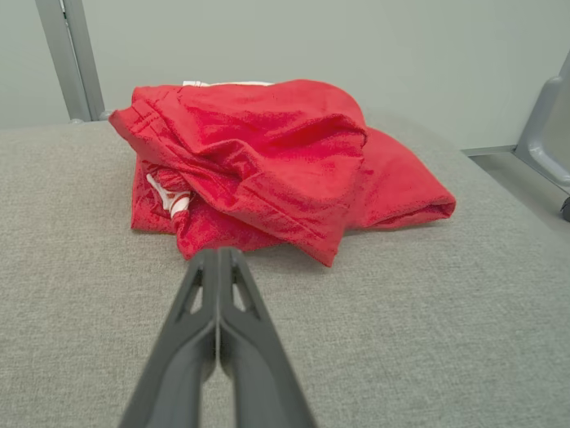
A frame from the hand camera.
What distance separates pixel 540,305 from pixel 54,9 (cm)?
Answer:
70.5cm
Estimate the camera's range to pixel 218,149. Answer in cm.
Answer:
23.7cm
Check if pixel 123,215 is closer to camera than pixel 296,315.
Answer:
no
Which is nearer to the camera, would you say: pixel 96,332 or pixel 54,9?
Answer:
pixel 96,332
Give me the range from the camera to pixel 540,305. Answer in cm.
Answer:
24.2cm
Depth estimate for pixel 340,405, please. Answer in cm.
Answer:
18.1cm
Between pixel 296,315 and pixel 340,405, how far is it (cm)?
Answer:
4.8cm
